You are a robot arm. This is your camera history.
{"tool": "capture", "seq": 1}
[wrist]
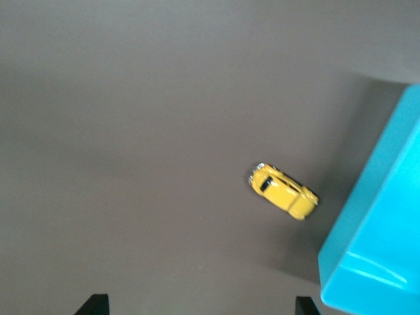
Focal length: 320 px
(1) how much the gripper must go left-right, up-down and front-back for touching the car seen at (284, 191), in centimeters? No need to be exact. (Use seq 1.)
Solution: Reaching the car seen at (284, 191) means the fingers travel 10 cm right, 2 cm up and 30 cm forward.
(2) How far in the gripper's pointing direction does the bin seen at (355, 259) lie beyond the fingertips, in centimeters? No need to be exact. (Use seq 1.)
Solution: For the fingertips to be even with the bin seen at (355, 259), the arm must advance 35 cm.
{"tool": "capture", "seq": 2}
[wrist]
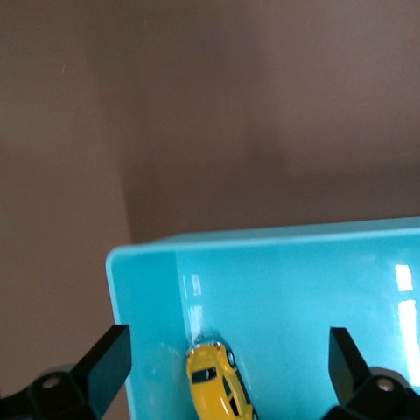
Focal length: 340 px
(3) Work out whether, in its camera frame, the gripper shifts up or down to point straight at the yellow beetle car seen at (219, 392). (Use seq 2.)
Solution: For pointing at the yellow beetle car seen at (219, 392), the required shift in the wrist image is down.
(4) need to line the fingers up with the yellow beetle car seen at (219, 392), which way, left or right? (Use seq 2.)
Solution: With respect to the fingers, the yellow beetle car seen at (219, 392) is located on the left.
